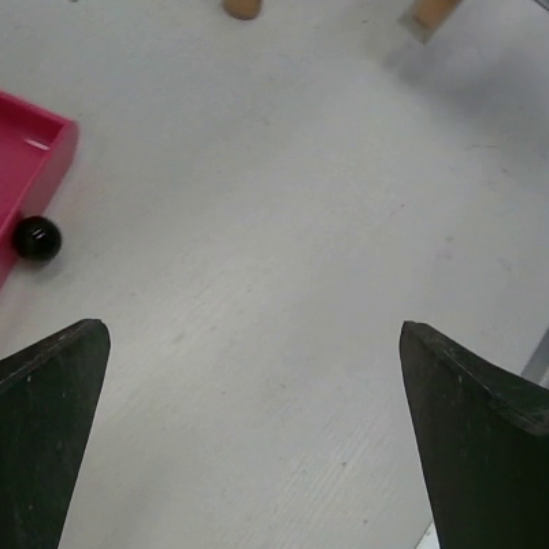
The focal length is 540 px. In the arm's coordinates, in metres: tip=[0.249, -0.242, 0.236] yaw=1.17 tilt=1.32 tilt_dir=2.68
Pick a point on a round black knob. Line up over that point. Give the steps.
Round black knob: at (36, 234)
Where the gripper would land: (190, 439)
Offset right in the picture ≈ -0.108 m
Offset up in the picture ≈ 0.116 m
Picture right, in the arm's axes = (cos(yaw), sin(yaw)) = (cos(1.17), sin(1.17)) = (0.390, 0.921)
Picture up, in the arm's axes = (-sin(yaw), cos(yaw)) = (-0.921, 0.390)
Move = offset right × picture right + offset up × picture up = -0.108 × (0.390, 0.921) + 0.116 × (-0.921, 0.390) = (-0.149, -0.054) m
Goal = tip + move = (0.249, -0.242) + (-0.149, -0.054) = (0.100, -0.296) m
Length of the move = √((-0.149)² + (-0.054)²) = 0.158 m
Lined up to begin with (within 0.02 m)? 0.158 ≥ 0.02, so no
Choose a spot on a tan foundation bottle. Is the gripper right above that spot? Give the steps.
Tan foundation bottle: at (240, 4)
Where the gripper would land: (190, 439)
Offset right in the picture ≈ 0.017 m
Offset up in the picture ≈ 0.367 m
Picture right, in the arm's axes = (cos(yaw), sin(yaw)) = (cos(1.17), sin(1.17)) = (0.390, 0.921)
Picture up, in the arm's axes = (-sin(yaw), cos(yaw)) = (-0.921, 0.390)
Move = offset right × picture right + offset up × picture up = 0.017 × (0.390, 0.921) + 0.367 × (-0.921, 0.390) = (-0.331, 0.159) m
Goal = tip + move = (0.249, -0.242) + (-0.331, 0.159) = (-0.082, -0.083) m
Length of the move = √((-0.331)² + 0.159²) = 0.367 m
Lined up (within 0.02 m)? 0.367 ≥ 0.02, so no
